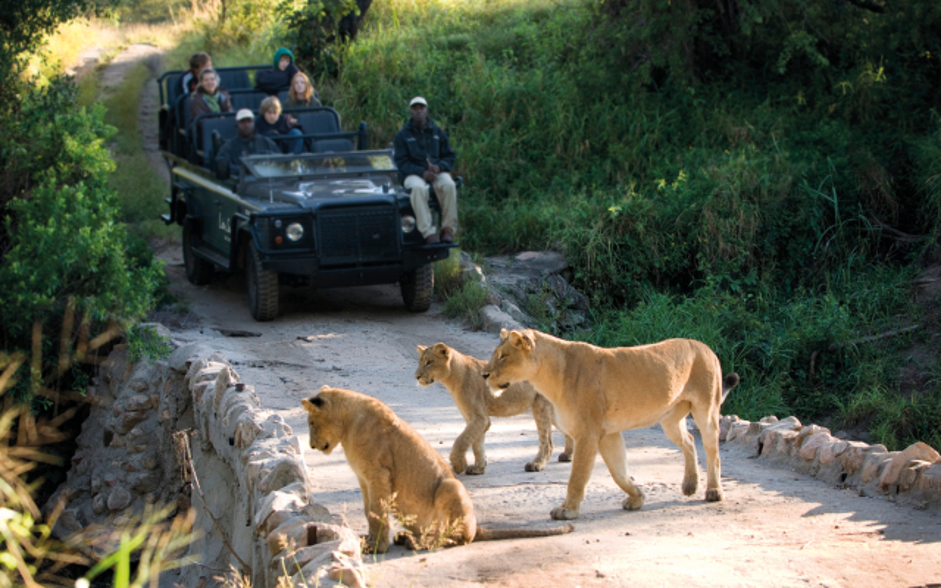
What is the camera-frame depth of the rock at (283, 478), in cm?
1010.9
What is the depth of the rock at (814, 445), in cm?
1240.6
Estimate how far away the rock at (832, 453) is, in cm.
1203.9
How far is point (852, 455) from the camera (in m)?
11.719
